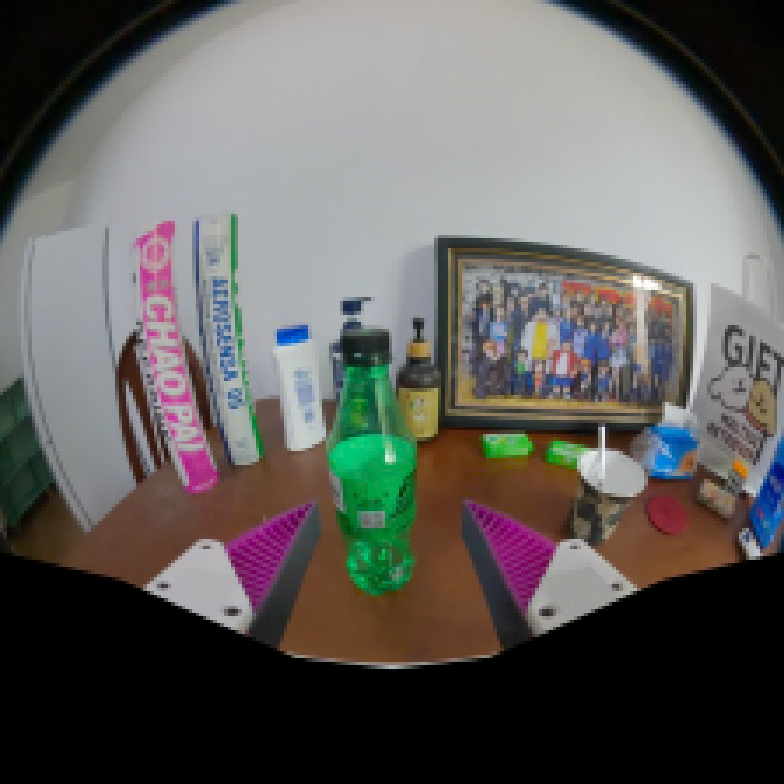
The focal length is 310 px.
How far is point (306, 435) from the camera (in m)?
0.504
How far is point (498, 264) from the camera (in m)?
0.501
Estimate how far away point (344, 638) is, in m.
0.204
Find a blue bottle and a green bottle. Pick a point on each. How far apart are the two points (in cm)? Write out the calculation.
Blue bottle: at (348, 309), depth ≈ 46.0 cm
Green bottle: at (372, 453), depth ≈ 19.3 cm
Difference in the image plane ≈ 17.5 cm
Depth difference = 46.0 - 19.3 = 26.7 cm
Straight-line distance = √(difference in the image plane² + depth difference²) = √(17.5² + 26.7²) = 31.9 cm
